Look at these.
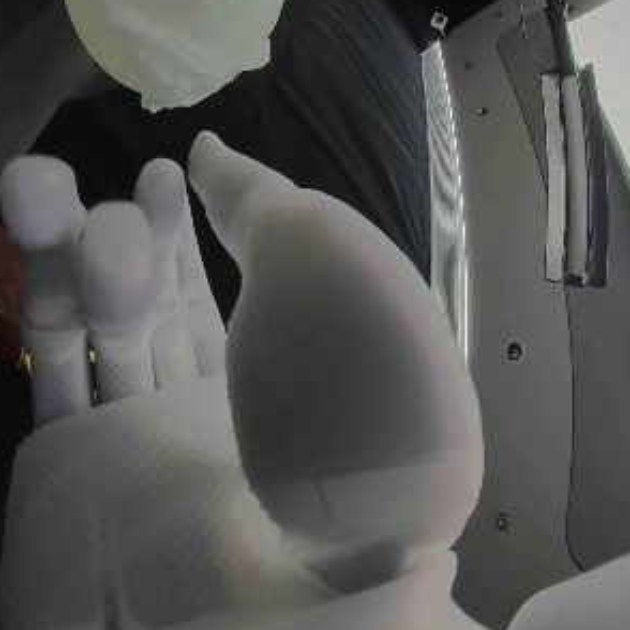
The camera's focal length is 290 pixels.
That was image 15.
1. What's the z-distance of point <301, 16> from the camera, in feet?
3.2
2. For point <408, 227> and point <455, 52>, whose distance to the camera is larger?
point <455, 52>
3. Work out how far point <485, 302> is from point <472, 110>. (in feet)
3.8
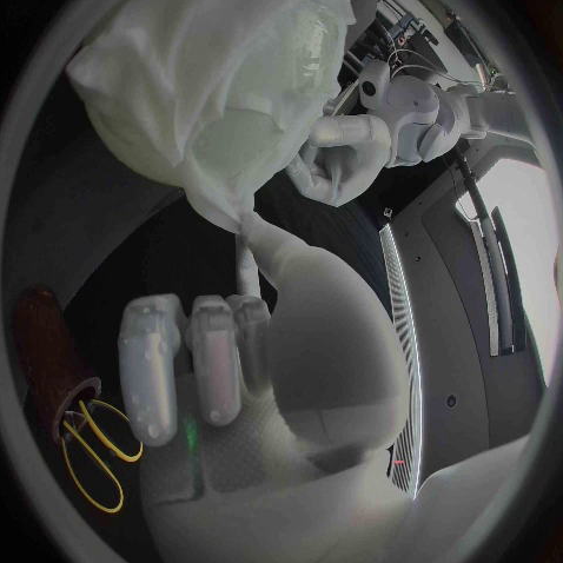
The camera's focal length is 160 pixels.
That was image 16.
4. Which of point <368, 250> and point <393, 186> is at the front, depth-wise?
point <368, 250>
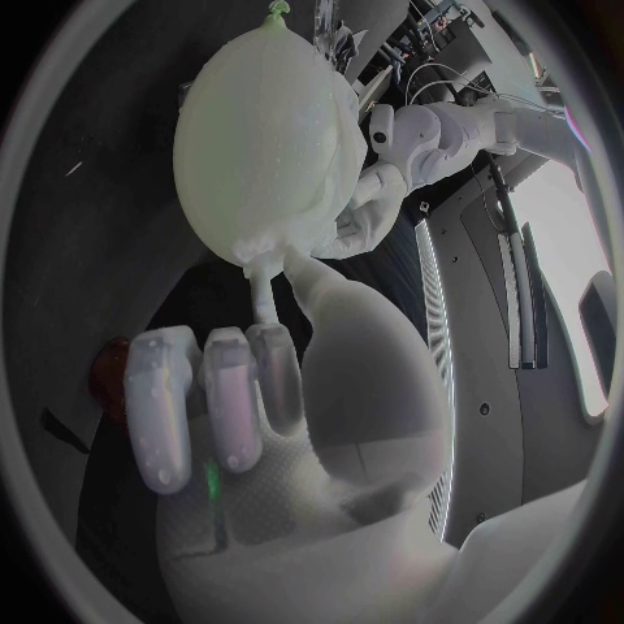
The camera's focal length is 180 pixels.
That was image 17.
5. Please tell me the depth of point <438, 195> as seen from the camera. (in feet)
6.5
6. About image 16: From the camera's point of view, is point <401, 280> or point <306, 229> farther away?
point <401, 280>
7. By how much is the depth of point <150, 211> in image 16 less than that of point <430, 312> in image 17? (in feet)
4.6
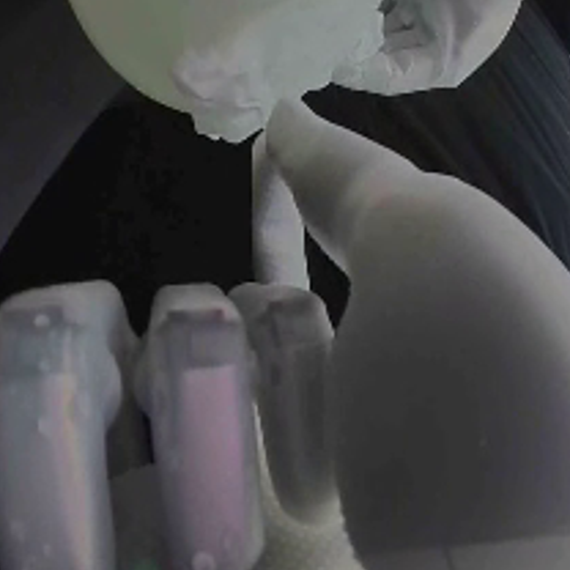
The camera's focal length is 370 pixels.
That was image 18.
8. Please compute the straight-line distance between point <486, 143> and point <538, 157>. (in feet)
1.4
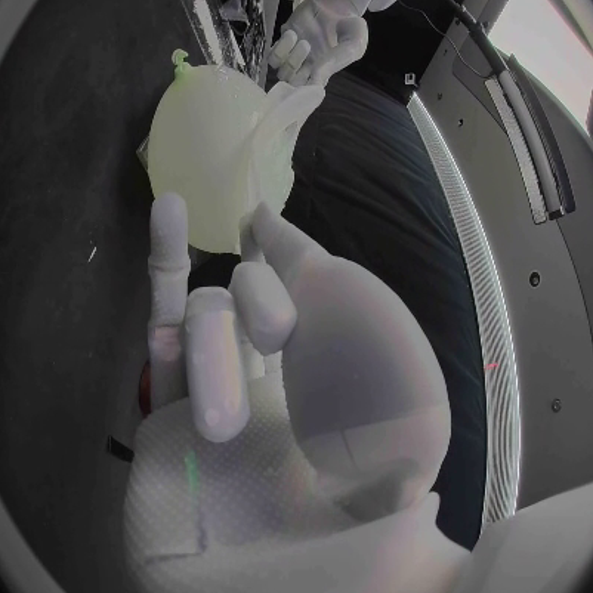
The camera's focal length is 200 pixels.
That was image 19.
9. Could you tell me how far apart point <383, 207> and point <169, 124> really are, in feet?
3.8
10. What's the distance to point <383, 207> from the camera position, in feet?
3.5
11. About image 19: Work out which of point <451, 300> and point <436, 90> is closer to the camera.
point <451, 300>
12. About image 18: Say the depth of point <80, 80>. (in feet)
0.8
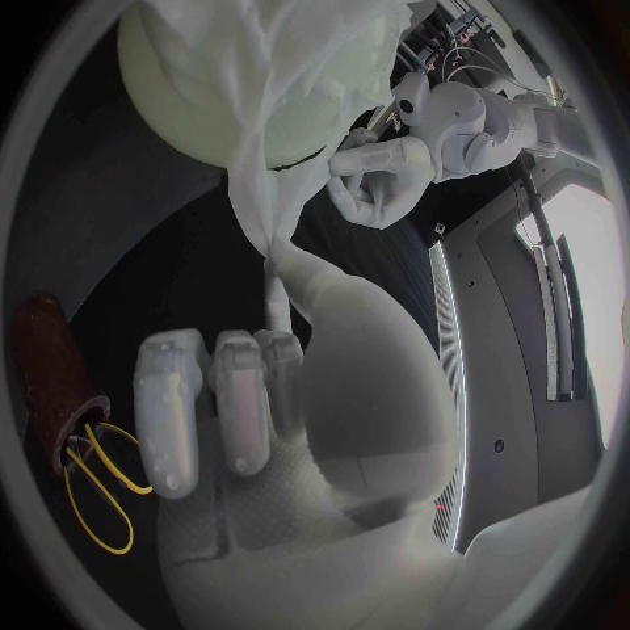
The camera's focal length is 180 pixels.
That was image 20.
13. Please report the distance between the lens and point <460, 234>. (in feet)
6.1
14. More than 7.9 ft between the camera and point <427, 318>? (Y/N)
N
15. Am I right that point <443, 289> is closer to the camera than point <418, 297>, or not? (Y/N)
N
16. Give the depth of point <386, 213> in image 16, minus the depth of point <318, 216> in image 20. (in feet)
4.4
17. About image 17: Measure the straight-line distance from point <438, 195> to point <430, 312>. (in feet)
5.3
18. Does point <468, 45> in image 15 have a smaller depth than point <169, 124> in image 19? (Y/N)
N
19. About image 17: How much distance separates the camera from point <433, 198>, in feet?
6.6
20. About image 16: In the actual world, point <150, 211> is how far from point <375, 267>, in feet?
6.1
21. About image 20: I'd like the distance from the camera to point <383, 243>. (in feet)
4.1
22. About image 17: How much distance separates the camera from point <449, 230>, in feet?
5.7
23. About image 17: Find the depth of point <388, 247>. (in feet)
4.8
